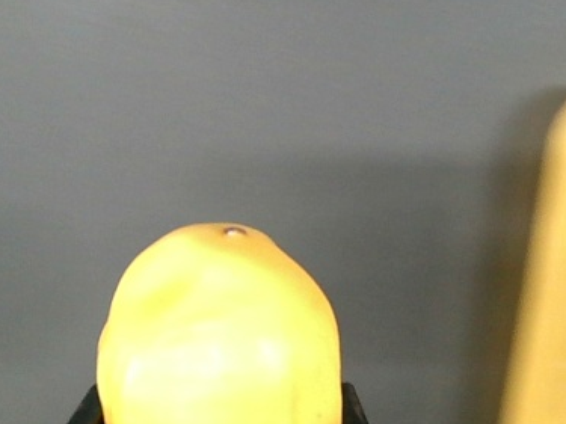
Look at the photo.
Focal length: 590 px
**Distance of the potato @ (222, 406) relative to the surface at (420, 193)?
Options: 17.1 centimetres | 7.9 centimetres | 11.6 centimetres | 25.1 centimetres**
25.1 centimetres

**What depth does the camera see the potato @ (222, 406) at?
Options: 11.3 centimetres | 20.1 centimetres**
11.3 centimetres

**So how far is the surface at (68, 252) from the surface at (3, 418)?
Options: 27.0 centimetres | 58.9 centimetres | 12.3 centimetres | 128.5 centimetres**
12.3 centimetres

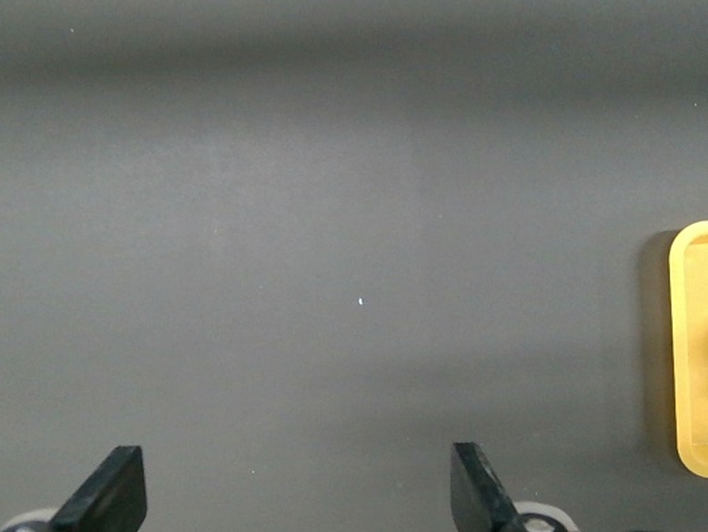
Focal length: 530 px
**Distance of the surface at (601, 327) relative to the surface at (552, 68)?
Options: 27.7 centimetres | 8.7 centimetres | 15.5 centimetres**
27.7 centimetres

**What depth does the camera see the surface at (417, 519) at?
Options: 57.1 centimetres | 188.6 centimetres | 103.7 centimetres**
57.1 centimetres

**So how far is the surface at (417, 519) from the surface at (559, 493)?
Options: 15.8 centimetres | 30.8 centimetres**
15.8 centimetres

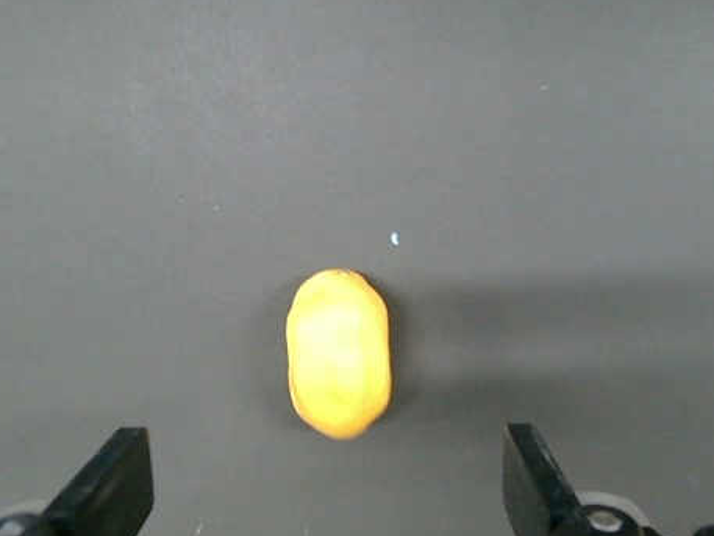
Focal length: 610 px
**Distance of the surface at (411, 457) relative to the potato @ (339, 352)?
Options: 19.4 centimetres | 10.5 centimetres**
10.5 centimetres

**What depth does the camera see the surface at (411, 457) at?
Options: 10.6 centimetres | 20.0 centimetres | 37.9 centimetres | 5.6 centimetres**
37.9 centimetres

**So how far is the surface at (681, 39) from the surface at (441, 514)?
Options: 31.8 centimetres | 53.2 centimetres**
31.8 centimetres

